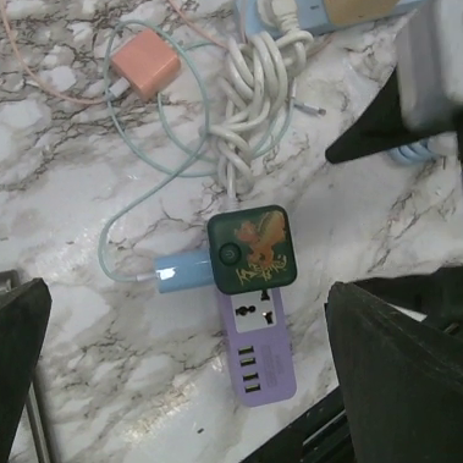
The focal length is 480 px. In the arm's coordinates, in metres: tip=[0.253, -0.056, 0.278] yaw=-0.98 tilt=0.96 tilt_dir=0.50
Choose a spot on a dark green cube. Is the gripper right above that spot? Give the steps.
Dark green cube: pixel (251, 243)
Going straight down, the gripper lands at: (168, 282)
Gap right in the image ≈ 0.055 m
Gap up in the image ≈ 0.027 m
Image right, in the arm's axes = (cos(yaw), sin(yaw)) = (cos(-0.98), sin(-0.98)) = (0.557, -0.830)
Image up, in the arm's axes = (-sin(yaw), cos(yaw)) = (0.830, 0.557)
Move = gap right × image right + gap up × image up = 0.055 × (0.557, -0.830) + 0.027 × (0.830, 0.557) = (0.053, -0.031) m
Target = tip + move = (0.253, -0.056) + (0.053, -0.031) = (0.306, -0.087) m
Distance to move = √(0.053² + (-0.031)²) = 0.061 m
Lined up (within 0.02 m)? 0.061 ≥ 0.02, so no
